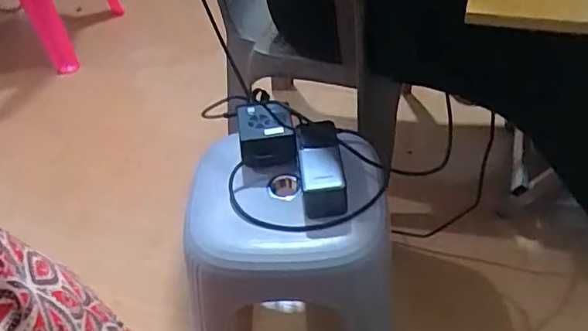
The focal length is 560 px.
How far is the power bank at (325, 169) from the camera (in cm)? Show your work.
Opposite edges: (316, 122), (327, 217)
Actual size ≈ 12.6 cm
Apparent size = √((327 − 316)² + (217 − 122)²) = 96 px
Depth = focal length × actual size / apparent size = 560 × 12.6 / 96 = 73.5 cm
